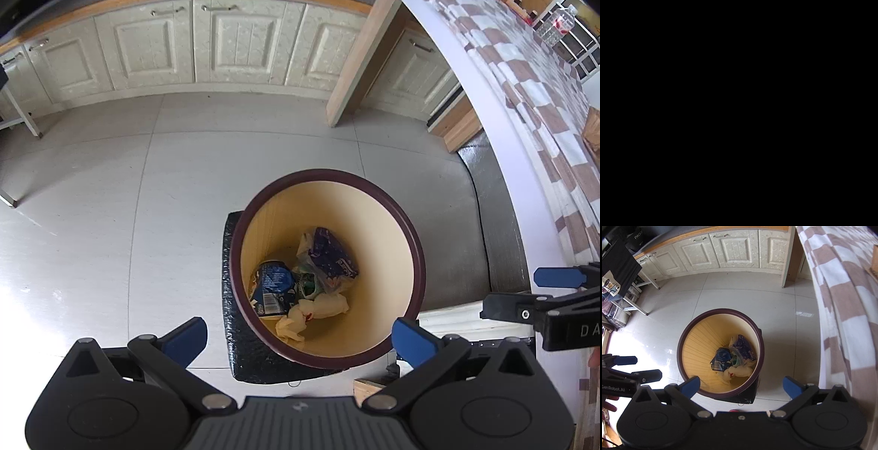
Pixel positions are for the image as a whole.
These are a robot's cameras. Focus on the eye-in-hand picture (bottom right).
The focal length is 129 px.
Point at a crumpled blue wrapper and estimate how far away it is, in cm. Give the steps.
Location: (721, 358)
Opposite edges: (719, 347), (721, 371)
Span in the image = √((721 − 719)² + (371 − 347)²) = 24 px
Physical span ≈ 10.3 cm
Distance from the camera = focal length × physical span / span in the image = 129 × 10.3 / 24 = 55.4 cm
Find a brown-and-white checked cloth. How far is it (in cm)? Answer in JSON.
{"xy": [843, 295], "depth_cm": 8.3}
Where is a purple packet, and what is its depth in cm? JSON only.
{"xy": [743, 348], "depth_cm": 49.0}
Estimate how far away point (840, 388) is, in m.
0.07
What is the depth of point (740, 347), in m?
0.49
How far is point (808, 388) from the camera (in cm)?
8.2
